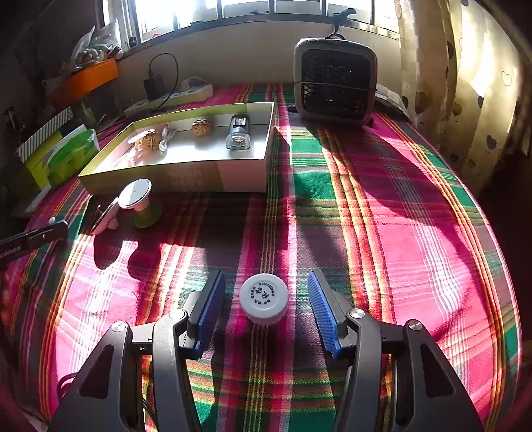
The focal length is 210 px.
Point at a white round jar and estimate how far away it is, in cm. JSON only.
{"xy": [264, 298], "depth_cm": 10.4}
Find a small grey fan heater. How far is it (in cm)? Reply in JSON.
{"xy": [336, 81], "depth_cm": 21.4}
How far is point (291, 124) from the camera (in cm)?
27.3
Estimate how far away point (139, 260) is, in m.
0.143
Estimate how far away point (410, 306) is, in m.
0.105
